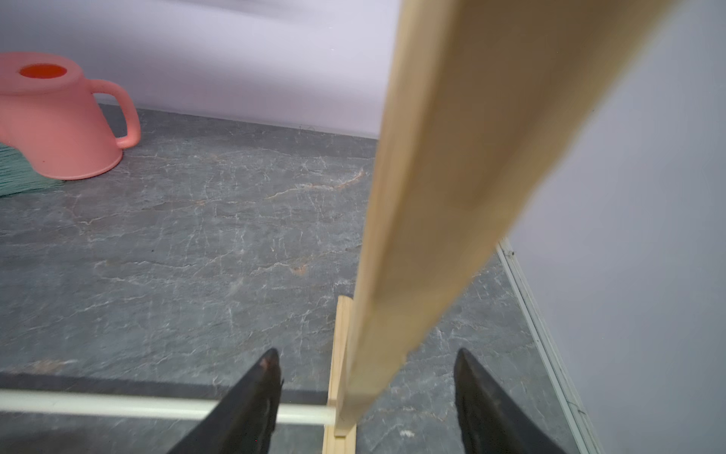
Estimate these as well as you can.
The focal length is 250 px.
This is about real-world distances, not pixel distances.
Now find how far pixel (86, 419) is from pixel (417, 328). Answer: I'd say 32.0cm.
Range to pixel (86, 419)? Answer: 21.7cm from the camera.
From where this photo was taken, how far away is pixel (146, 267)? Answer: Maybe 30.3cm.
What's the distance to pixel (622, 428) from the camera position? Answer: Somewhere near 28.8cm.
